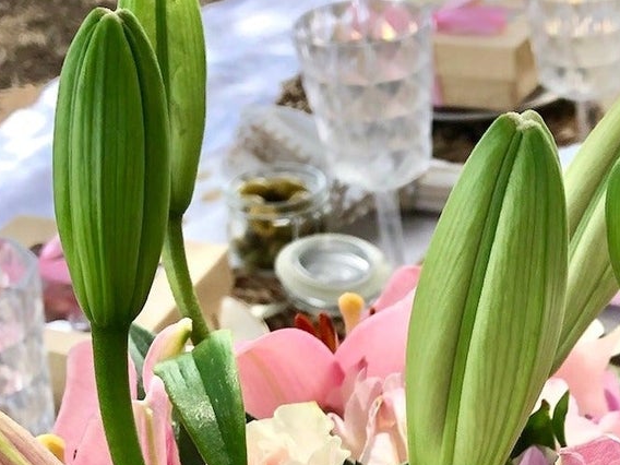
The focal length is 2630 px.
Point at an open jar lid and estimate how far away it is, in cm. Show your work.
Location: (330, 270)
Endpoints: (277, 273), (388, 266)
Size in pixels = √((388 − 277)² + (273 − 266)²) = 111 px
Actual size ≈ 7.5 cm
Depth = focal length × actual size / size in pixels = 2630 × 7.5 / 111 = 177.7 cm
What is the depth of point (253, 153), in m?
1.889
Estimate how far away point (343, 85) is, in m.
1.779
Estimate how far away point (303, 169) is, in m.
1.879
